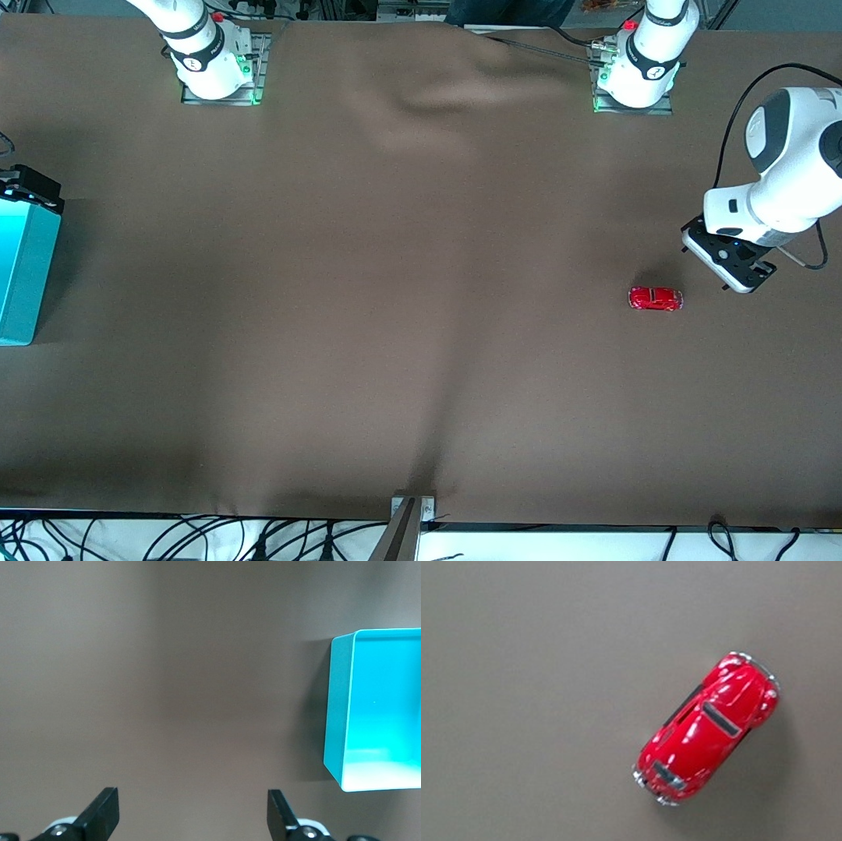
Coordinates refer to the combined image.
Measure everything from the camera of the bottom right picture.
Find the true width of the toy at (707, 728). Looks like 4.0 cm.
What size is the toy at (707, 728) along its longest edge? About 9.8 cm.
